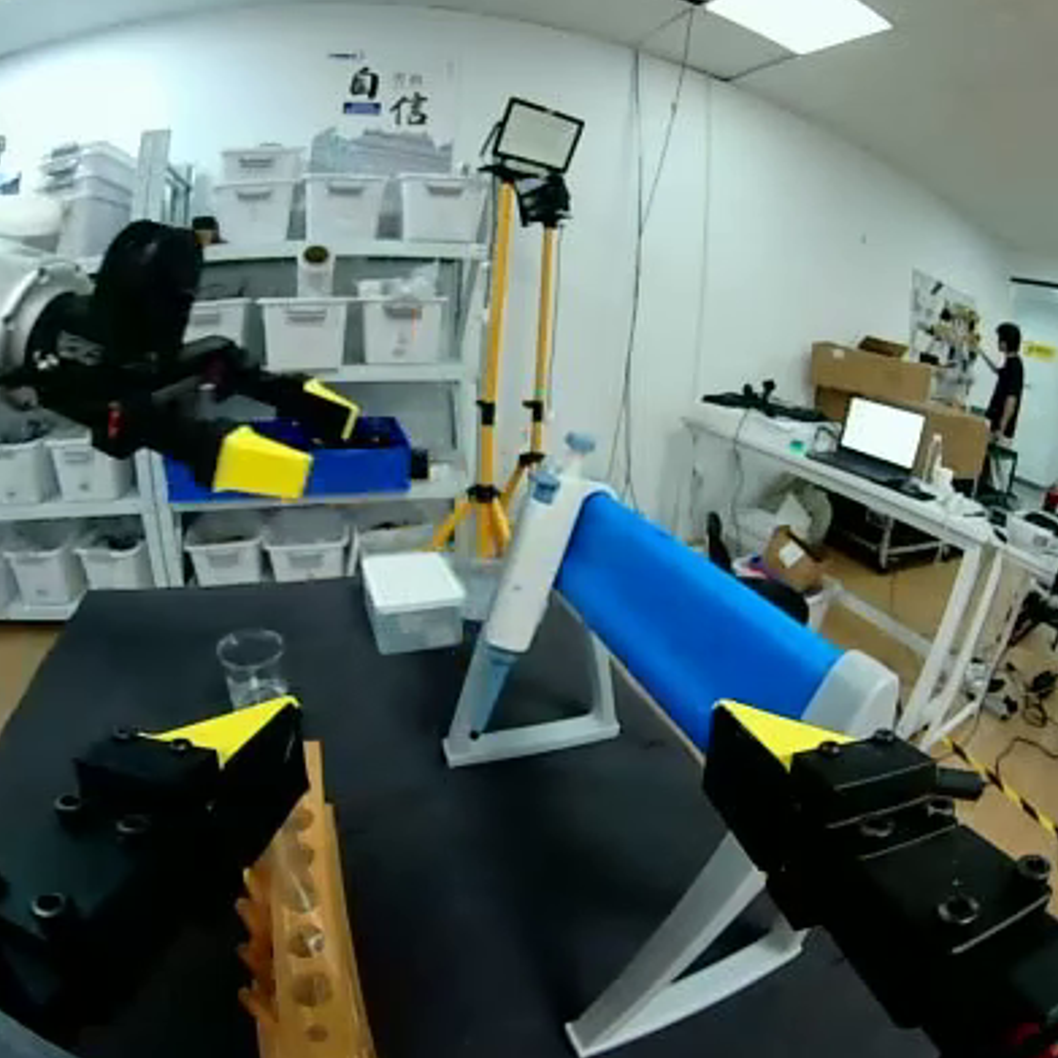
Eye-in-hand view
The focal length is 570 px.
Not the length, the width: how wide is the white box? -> The white box: about 4.4 inches.
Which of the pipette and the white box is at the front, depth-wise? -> The pipette is closer.
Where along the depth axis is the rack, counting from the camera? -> That's 7.9 inches.
